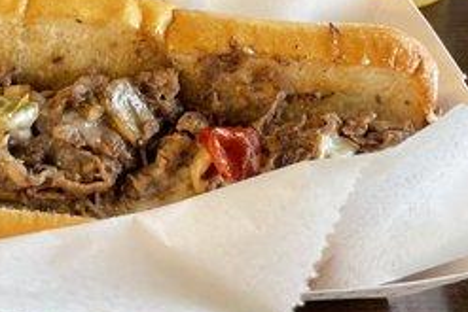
[request] How far off is the cheesesteak sandwich located at (95, 104) from the red pepper strip located at (232, 150) (mm)? No need to be exact. Leave out the unit.
[reply] 50
[request] Report the depth value at the red pepper strip located at (232, 150). [mm] No need to be exact. Leave out the unit.
[reply] 446
[request] Tell me how far it is between pixel (417, 242) and the crumpled paper liner located at (133, 254). [mm] No need to be exact. Leave out the unit.
[reply] 87
[request] What's the depth of the cheesesteak sandwich located at (95, 104) in this frame (mm)? No need to be exact. Leave out the unit.
[reply] 459
[request] distance camera the crumpled paper liner located at (133, 254)
[mm] No need to be exact. Leave out the unit.
[reply] 409
[request] Compute the depth of pixel (423, 218) in camera coordinates. [mm] No need to be exact. Leave out the unit.
[reply] 407
[request] What's the distance to pixel (254, 57) from the camera position (mm)? No need to be exact. Leave out the unit.
[reply] 461
